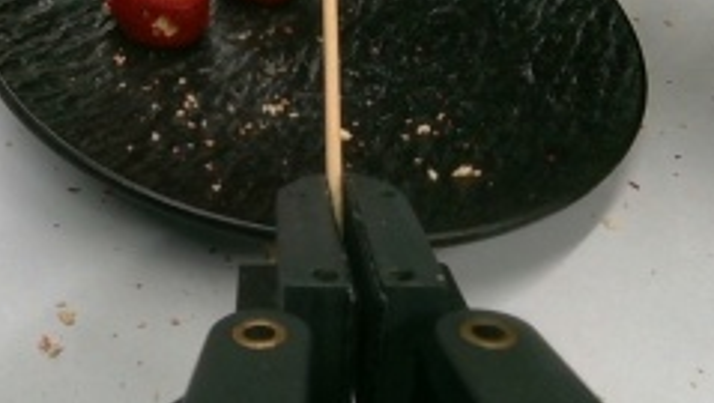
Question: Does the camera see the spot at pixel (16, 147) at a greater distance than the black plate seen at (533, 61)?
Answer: no

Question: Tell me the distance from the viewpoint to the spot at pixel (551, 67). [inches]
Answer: 8.5 inches

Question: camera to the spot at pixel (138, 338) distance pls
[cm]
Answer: 14.2 centimeters

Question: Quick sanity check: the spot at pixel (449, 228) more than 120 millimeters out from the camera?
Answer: yes

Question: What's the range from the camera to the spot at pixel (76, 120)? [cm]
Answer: 15.2 centimeters

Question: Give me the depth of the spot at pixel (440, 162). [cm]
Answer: 17.9 centimeters

